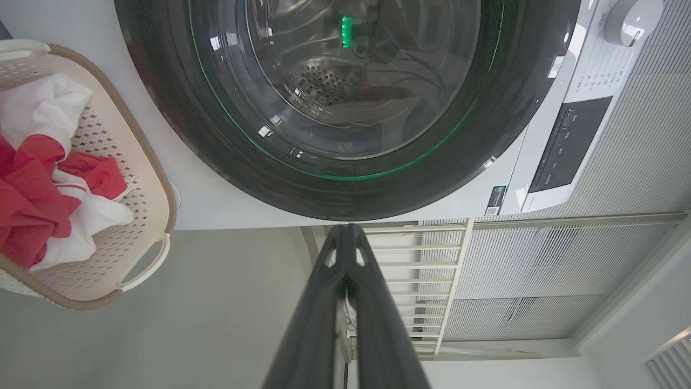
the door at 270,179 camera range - 0.379 metres.
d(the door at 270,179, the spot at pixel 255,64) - 0.158 metres.
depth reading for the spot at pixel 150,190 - 0.418 metres.
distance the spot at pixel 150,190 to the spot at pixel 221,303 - 0.496 metres.
